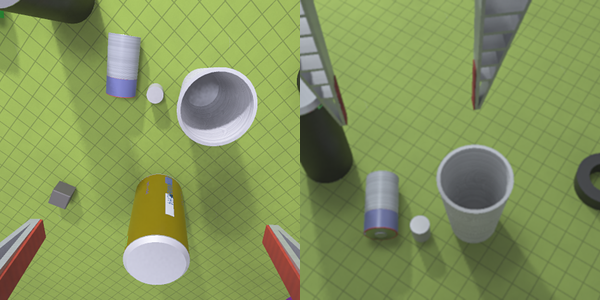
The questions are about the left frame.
How far from the camera would you say the cylinder at (155, 93) is?
A: 41.5 cm
B: 16.7 cm
C: 10.6 cm
D: 26.3 cm
=> D
Please tell me the depth of the cup at (216, 105) as seen from the camera.
A: 112.5 cm
B: 54.8 cm
C: 13.0 cm
D: 26.7 cm
=> D
What's the camera depth reading for the block at (61, 194)?
A: 32.4 cm
B: 19.9 cm
=> A
Give the depth of the battery at (122, 65) relative to the camera.
A: 24.3 cm
B: 40.6 cm
=> A
Find the distance between the point at (247, 221) and the camera.
A: 84.1 cm
B: 54.7 cm
C: 35.6 cm
=> C
Which would the camera see as farther away: the can at (157, 232) or the point at (109, 265)?
A: the point at (109, 265)
B: the can at (157, 232)
=> A
the depth at the point at (250, 17)?
A: 48.2 cm
B: 6.5 cm
C: 12.7 cm
D: 24.7 cm
=> D
